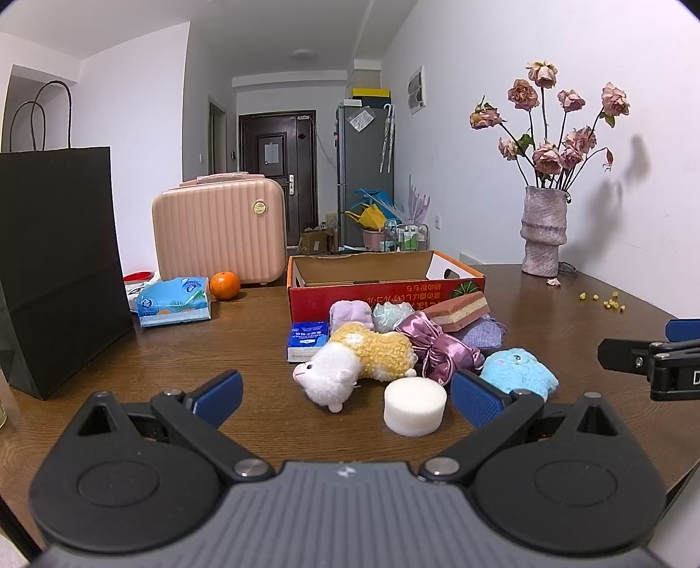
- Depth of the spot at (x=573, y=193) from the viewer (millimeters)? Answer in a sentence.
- The camera sees the spot at (x=573, y=193) at a depth of 824mm.
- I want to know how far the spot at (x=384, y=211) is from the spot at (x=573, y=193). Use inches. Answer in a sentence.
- The spot at (x=573, y=193) lies at a distance from the spot at (x=384, y=211) of about 81.0in.
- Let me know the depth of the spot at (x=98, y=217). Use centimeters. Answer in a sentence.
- The camera is separated from the spot at (x=98, y=217) by 39.8cm.
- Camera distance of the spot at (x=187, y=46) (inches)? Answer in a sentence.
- From the viewpoint of this photo, the spot at (x=187, y=46) is 82.0in away.
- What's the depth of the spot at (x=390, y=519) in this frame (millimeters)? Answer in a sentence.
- The distance between the lens and the spot at (x=390, y=519) is 45mm.
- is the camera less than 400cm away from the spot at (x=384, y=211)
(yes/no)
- Yes
